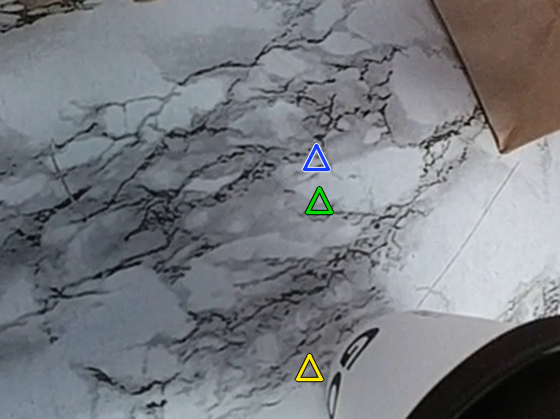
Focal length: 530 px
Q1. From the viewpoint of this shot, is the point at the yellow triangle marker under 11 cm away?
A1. no

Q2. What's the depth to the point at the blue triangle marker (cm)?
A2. 21.9

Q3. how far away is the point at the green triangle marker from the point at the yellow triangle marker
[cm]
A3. 6.7

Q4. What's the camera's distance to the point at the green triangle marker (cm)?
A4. 21.5

